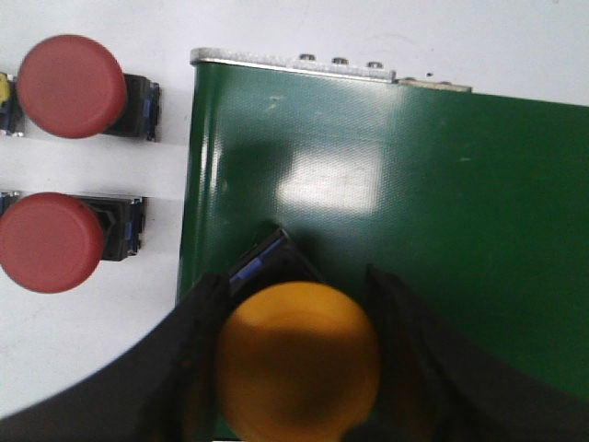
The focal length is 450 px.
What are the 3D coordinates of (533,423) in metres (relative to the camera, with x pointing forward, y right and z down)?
(0.060, 0.031, 0.029)

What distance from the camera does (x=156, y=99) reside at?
229mm

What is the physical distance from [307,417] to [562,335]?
14.1 centimetres

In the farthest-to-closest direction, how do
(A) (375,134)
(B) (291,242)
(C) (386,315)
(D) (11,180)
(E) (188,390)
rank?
(D) (11,180) → (A) (375,134) → (B) (291,242) → (C) (386,315) → (E) (188,390)

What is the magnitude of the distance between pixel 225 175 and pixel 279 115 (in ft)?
0.10

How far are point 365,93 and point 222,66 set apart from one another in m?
0.06

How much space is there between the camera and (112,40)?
236mm

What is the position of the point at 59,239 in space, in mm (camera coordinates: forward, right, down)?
(167, -87, 14)

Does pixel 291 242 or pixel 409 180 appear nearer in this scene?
pixel 291 242

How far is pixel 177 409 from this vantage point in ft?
0.25

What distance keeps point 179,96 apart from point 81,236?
102 millimetres

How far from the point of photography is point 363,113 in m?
0.18

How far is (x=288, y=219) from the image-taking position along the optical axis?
18.0 centimetres

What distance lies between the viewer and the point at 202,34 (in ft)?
0.79

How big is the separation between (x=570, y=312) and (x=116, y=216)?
200 millimetres

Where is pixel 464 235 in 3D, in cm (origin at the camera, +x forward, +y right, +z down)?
(18.6, 6.9, 1.4)

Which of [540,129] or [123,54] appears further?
[123,54]

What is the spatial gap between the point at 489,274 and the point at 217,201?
0.378 ft

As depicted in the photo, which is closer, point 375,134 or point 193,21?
point 375,134

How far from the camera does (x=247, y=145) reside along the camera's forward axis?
177 mm

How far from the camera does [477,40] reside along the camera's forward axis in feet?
0.83

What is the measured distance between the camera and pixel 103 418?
0.06 metres

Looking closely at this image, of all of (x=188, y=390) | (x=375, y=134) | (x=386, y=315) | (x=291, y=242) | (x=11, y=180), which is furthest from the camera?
(x=11, y=180)
